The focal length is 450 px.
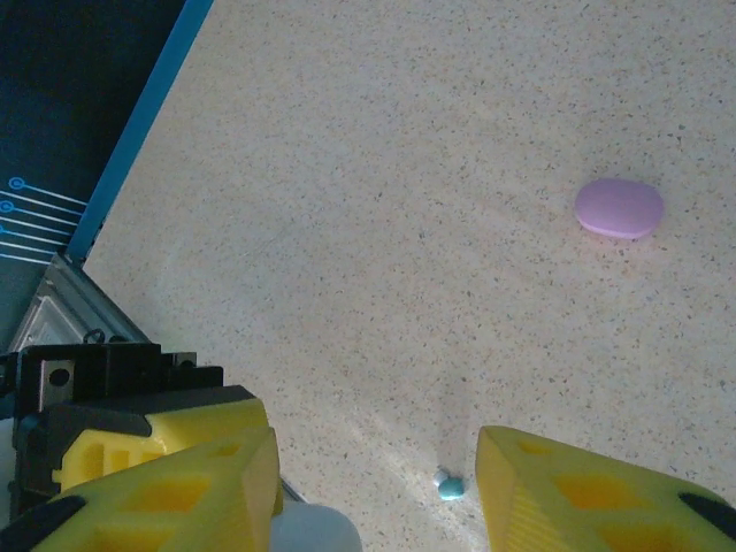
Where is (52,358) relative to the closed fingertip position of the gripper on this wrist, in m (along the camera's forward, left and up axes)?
(0.046, 0.100, 0.010)

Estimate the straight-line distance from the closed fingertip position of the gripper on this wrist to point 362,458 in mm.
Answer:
350

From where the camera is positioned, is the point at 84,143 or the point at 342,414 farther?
the point at 84,143

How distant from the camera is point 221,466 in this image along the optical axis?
7.2cm

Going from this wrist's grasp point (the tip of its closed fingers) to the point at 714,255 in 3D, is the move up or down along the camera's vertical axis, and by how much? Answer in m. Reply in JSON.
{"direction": "up", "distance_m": 0.052}

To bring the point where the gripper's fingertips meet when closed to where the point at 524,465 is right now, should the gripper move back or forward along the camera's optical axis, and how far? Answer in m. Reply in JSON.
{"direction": "back", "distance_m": 0.022}

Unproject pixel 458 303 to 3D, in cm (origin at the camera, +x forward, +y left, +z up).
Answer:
(40.0, -7.9, -2.0)

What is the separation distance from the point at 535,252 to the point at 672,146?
12.8 cm

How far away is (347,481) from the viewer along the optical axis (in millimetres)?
421

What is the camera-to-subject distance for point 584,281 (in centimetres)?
35.6

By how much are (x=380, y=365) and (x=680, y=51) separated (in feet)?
1.174

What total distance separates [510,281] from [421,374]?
113mm

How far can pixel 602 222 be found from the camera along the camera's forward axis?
1.100ft

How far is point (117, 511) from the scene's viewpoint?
0.199ft

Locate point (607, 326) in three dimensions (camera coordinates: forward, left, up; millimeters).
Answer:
(344, -183, -35)

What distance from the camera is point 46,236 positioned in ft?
2.234

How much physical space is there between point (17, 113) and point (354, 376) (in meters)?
0.563

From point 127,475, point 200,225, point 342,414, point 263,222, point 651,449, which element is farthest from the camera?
point 200,225

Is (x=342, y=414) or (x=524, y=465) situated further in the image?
(x=342, y=414)

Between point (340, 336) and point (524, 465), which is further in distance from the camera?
point (340, 336)

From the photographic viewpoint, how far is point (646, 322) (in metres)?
0.333

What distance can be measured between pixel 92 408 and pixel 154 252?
0.524m

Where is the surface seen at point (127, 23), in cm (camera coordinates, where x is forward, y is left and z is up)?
(62.4, 34.0, 36.0)

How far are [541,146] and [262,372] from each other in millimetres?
354

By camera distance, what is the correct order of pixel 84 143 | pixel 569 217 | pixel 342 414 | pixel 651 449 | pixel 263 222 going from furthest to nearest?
1. pixel 84 143
2. pixel 263 222
3. pixel 342 414
4. pixel 569 217
5. pixel 651 449

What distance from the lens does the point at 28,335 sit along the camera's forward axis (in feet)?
2.300

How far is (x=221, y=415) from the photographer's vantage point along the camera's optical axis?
120mm
